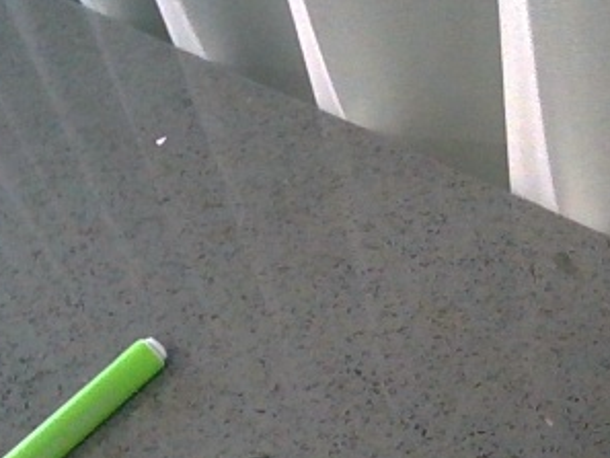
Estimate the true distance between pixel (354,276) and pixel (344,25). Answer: Looks like 14.1 cm.
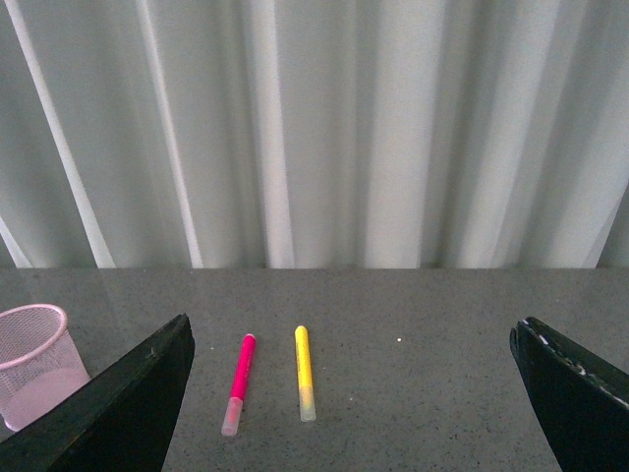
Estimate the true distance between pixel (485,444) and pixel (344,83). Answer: Looks like 46.4 cm.
